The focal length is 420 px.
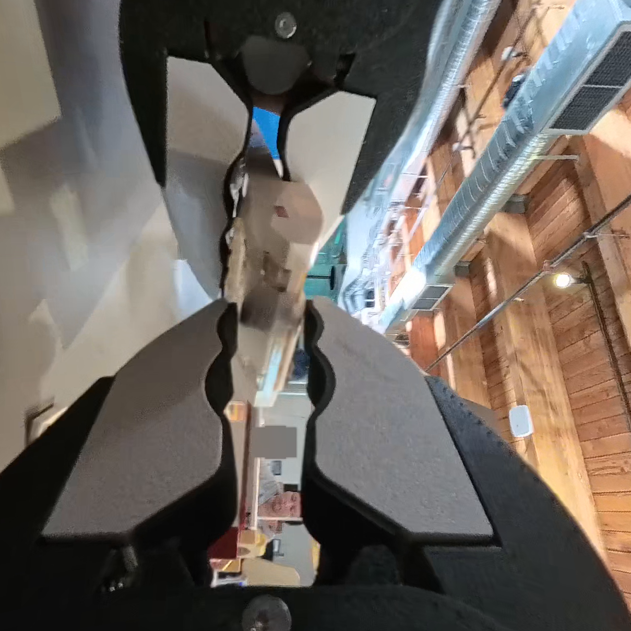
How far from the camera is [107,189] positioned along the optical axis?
0.573 feet

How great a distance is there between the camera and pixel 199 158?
0.141m

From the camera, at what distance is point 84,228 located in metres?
0.153

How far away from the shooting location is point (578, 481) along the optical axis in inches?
135.28

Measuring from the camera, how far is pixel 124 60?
0.403 ft

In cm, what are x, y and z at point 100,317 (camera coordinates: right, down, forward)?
(-9.3, 0.1, 17.0)

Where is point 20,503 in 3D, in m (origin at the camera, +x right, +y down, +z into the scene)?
(-0.048, 0.030, 0.062)

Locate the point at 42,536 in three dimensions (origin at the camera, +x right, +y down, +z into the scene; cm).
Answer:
(-4.1, 3.3, 5.8)

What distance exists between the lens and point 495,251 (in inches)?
168.27

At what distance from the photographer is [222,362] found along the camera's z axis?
101mm

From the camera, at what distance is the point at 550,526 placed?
67 millimetres

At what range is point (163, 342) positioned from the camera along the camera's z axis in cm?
10.2
